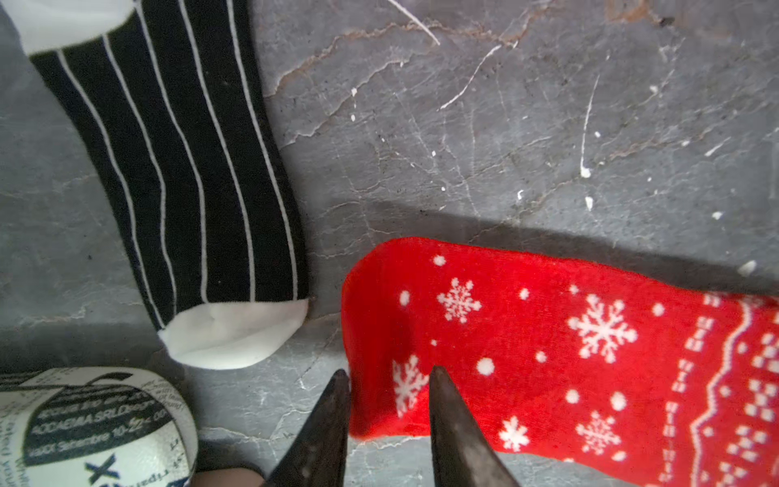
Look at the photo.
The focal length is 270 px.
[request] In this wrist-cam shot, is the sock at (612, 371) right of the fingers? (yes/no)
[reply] Yes
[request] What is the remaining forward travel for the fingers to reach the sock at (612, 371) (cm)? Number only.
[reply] 1.3
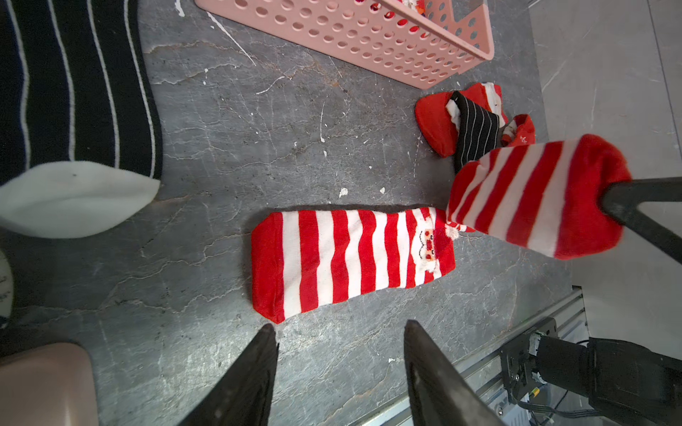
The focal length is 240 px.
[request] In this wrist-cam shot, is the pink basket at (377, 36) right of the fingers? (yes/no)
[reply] Yes
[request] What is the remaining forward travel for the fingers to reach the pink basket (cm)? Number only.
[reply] 19.3
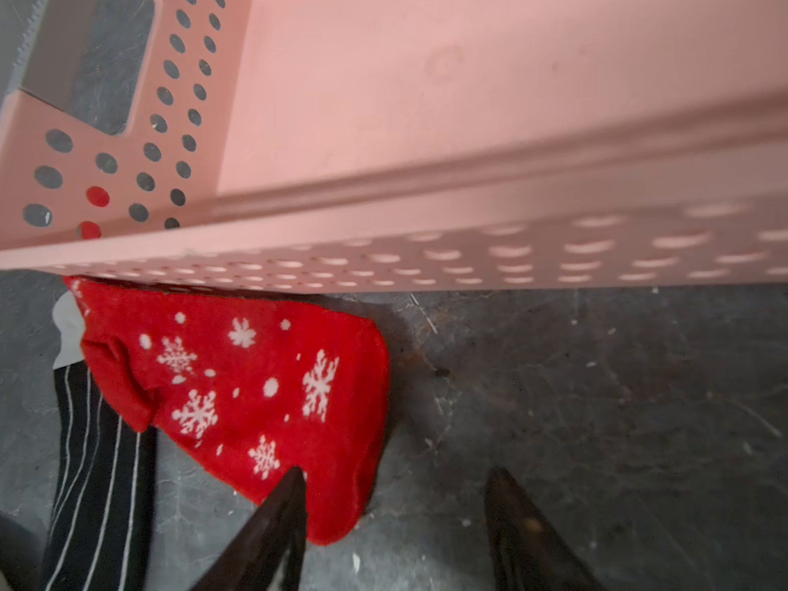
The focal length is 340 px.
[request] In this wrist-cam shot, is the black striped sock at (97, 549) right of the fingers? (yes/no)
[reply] No
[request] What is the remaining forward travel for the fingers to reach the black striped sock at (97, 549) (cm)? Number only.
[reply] 2.8
